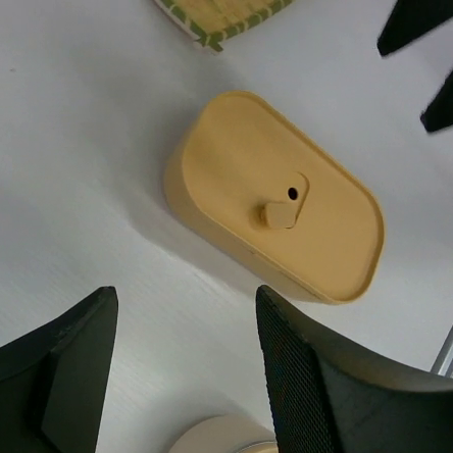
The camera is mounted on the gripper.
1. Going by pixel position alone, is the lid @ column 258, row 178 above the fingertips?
Yes
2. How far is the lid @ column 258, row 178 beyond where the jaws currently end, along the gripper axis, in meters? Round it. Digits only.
0.14
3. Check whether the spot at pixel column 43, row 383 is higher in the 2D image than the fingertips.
No
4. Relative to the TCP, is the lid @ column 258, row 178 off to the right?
Yes
